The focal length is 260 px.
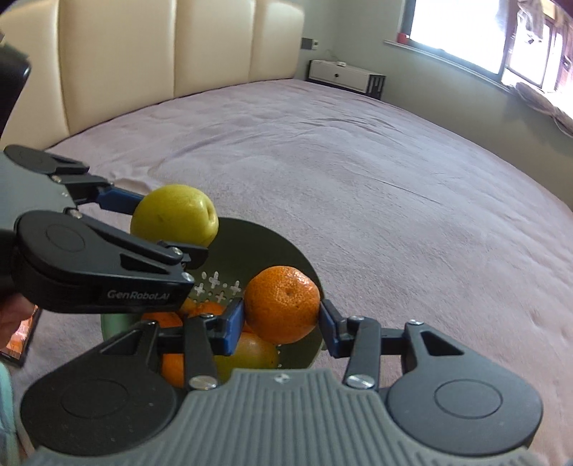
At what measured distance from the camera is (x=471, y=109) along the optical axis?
1.499m

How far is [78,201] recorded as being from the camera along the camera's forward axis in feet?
0.466

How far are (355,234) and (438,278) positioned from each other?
0.154 meters

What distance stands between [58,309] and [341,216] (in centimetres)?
43.0

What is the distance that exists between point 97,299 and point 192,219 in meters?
0.105

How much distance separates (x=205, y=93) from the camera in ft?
3.371

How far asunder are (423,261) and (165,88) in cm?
107.8

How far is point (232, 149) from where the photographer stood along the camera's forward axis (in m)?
0.608

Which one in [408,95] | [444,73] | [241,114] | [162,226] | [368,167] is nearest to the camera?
[162,226]

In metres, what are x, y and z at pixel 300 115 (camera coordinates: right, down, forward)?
(0.063, -0.444, 0.876)

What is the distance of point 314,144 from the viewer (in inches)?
26.53

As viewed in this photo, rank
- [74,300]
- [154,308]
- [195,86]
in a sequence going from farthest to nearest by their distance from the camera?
[195,86] → [154,308] → [74,300]

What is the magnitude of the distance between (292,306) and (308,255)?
24.5cm

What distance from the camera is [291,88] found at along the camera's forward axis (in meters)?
1.231

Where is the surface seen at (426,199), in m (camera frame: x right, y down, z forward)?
(0.324, -0.095, 0.539)

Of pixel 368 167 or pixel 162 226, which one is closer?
pixel 162 226

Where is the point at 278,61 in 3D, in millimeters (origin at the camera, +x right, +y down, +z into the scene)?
(-22, -1064, 1327)

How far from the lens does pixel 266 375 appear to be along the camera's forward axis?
0.060 meters

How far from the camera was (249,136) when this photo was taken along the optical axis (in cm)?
67.7

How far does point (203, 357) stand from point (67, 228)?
0.078 m

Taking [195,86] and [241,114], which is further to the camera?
[195,86]

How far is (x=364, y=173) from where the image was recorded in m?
0.589

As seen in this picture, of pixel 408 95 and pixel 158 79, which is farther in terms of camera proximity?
pixel 408 95
